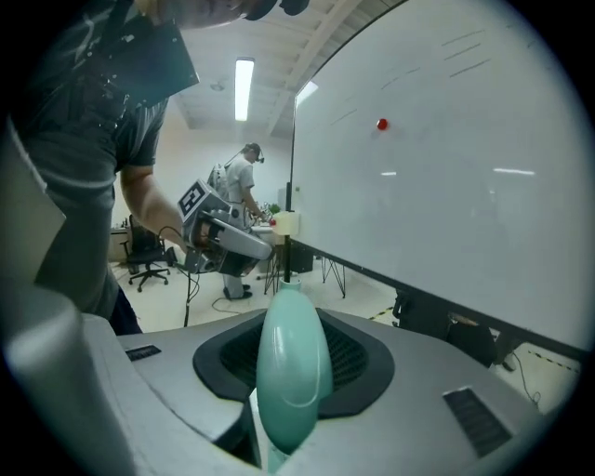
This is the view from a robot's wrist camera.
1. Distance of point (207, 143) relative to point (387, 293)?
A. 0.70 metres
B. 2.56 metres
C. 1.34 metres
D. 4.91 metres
D
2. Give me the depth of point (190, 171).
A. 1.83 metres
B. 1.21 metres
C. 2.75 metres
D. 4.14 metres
C
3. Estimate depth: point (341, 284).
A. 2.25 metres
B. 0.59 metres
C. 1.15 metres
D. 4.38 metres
A
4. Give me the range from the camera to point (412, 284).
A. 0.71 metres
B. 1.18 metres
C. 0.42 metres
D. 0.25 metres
D
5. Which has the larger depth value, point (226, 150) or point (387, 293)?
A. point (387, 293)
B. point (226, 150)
B
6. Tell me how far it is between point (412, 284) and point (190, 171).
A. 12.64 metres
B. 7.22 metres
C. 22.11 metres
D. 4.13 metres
D
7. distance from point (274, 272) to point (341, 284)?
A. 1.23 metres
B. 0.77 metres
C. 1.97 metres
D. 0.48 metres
A
